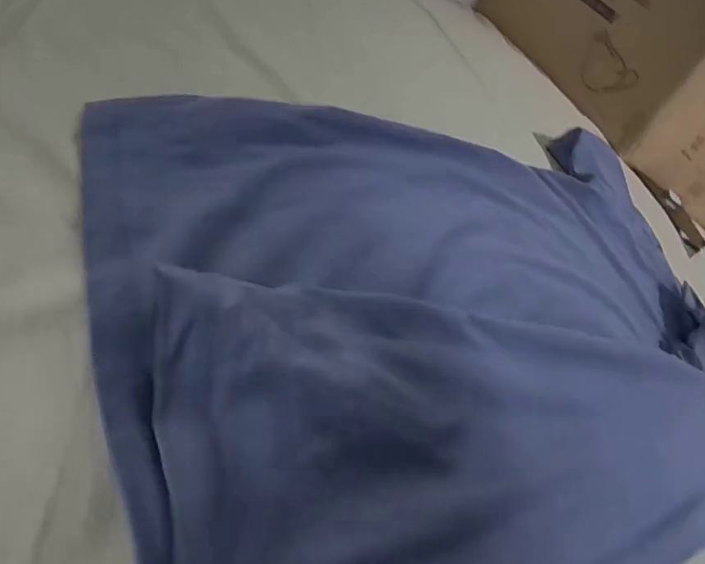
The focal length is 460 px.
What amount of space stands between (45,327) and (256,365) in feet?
0.279

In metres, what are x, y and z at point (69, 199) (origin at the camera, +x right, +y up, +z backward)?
(-0.129, 0.047, -0.195)

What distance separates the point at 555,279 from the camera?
328 millimetres

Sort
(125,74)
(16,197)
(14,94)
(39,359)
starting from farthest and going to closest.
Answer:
(125,74) → (14,94) → (16,197) → (39,359)

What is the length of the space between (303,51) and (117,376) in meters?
0.357

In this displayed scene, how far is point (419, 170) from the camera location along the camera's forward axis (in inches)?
13.14

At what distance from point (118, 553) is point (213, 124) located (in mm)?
241

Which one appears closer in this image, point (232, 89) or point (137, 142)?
point (137, 142)

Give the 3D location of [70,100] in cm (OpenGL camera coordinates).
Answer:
(-15.8, 12.4, -24.4)

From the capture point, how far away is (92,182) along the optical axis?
0.207 metres

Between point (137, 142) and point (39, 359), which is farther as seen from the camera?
point (137, 142)

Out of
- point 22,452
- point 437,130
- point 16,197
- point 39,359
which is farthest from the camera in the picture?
point 437,130

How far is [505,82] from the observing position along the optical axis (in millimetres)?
660

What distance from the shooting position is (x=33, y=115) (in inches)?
8.87

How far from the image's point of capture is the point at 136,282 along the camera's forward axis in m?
0.182

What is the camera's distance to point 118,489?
0.423 ft

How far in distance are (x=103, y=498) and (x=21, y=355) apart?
2.54 inches

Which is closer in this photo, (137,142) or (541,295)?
(137,142)

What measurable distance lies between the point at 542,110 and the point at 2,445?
753 millimetres

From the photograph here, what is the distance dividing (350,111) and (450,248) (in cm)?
13.1

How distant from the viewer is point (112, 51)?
298 mm

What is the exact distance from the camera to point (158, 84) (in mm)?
285

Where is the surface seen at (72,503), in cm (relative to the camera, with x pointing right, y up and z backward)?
(-8.9, -7.0, -11.8)
